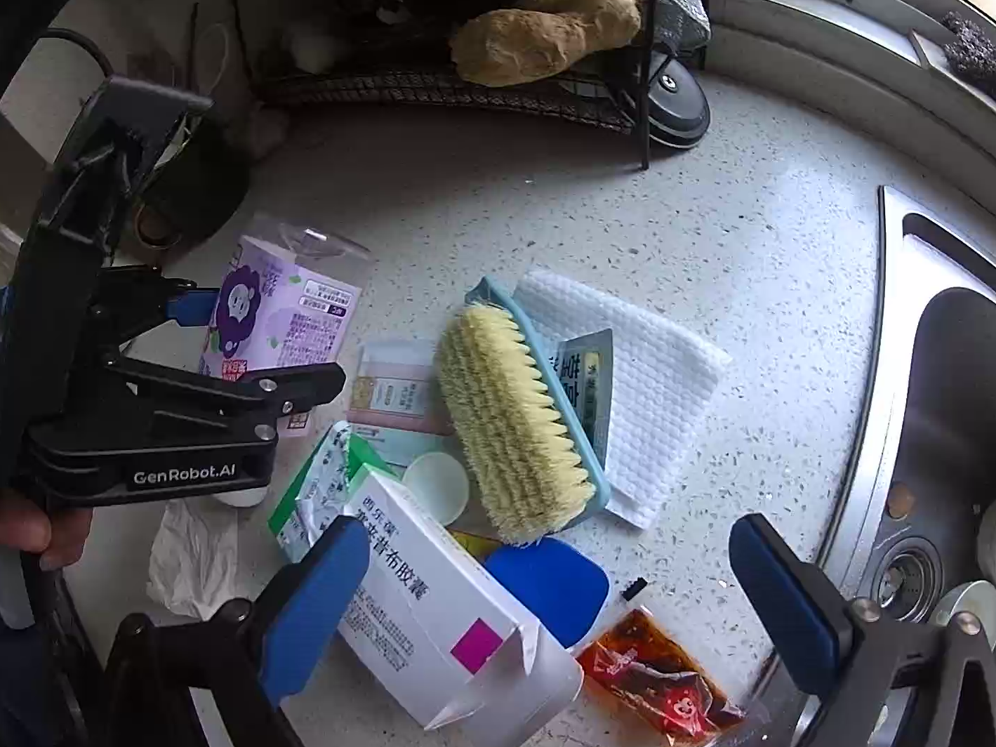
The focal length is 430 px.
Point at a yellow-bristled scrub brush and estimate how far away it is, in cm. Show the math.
Location: (513, 421)
Edge pixels: (457, 438), (559, 385)
Apparent span = sqrt((559 - 457)**2 + (438 - 385)**2) = 115 px
Actual span ~ 4.2 cm
Depth = focal length * actual span / apparent span = 430 * 4.2 / 115 = 15.7 cm
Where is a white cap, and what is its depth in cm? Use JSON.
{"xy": [439, 484], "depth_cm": 16.8}
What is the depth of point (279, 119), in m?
0.27
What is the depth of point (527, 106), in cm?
22.6
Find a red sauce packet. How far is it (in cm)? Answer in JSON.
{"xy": [660, 688], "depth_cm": 12.6}
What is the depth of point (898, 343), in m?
0.17
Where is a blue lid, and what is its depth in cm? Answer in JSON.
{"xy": [548, 583], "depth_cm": 13.7}
